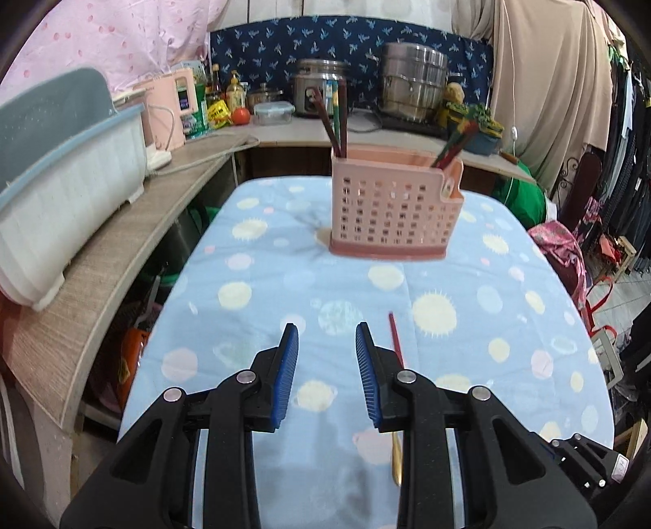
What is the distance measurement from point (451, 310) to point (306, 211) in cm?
29.9

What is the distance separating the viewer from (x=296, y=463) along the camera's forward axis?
0.171 metres

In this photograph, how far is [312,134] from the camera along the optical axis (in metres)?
0.720

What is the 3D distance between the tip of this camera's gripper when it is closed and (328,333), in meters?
0.150

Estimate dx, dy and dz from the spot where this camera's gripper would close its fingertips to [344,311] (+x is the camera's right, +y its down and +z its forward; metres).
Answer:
(0.023, 0.022, 0.167)

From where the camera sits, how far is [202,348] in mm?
251

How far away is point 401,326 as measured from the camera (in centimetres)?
28.0

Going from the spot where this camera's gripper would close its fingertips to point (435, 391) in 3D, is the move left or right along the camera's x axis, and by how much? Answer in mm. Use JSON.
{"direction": "right", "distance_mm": 36}

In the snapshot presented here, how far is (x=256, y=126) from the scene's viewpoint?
81.0 cm

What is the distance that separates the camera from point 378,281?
0.330 metres

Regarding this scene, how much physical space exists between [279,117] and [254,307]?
0.784 m

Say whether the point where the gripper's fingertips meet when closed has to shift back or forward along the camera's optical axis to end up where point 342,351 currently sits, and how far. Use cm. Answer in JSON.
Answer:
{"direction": "forward", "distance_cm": 12.7}

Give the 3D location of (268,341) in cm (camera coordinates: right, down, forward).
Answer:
(-6.5, 8.6, 26.5)

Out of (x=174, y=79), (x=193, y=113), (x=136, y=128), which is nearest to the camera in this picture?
(x=136, y=128)

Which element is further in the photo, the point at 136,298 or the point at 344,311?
the point at 136,298

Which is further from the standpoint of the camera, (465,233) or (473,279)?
(465,233)

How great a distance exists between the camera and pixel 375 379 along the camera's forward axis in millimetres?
81

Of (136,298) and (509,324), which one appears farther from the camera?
(136,298)

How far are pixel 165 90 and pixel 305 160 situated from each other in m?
0.537

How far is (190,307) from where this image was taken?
0.954 ft

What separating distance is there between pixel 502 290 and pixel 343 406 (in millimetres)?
290

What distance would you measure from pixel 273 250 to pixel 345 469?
1.004ft

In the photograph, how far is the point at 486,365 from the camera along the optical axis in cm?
23.5

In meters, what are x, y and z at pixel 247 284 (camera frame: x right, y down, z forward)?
(-0.106, 0.027, 0.323)

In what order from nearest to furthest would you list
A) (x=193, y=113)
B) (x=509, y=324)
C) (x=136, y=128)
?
(x=509, y=324) < (x=136, y=128) < (x=193, y=113)

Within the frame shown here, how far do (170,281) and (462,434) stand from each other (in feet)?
2.064

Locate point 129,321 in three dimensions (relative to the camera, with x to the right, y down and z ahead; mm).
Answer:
(-483, 141, 461)
